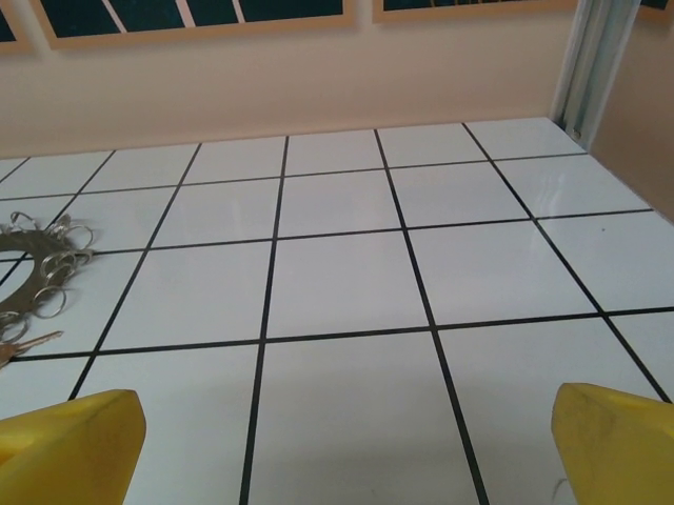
The separation between the fingertips and the key measures 9.7 inches.
